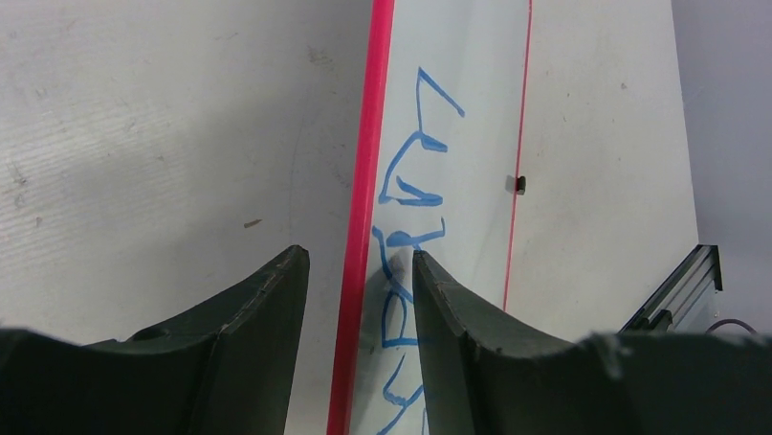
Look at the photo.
The approach depth from the fingertips to the whiteboard seen at (443, 185) is about forty-eight millimetres.
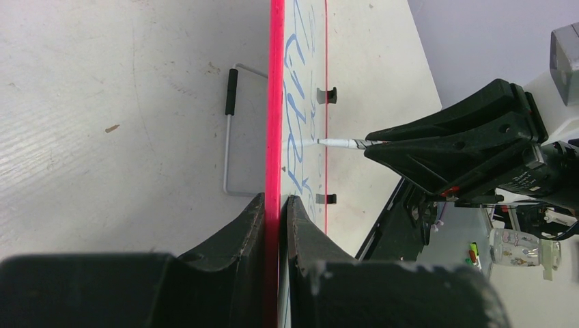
The approach depth from the fingertips to the black grip seen at (232, 82) is about two hundred nine millimetres.
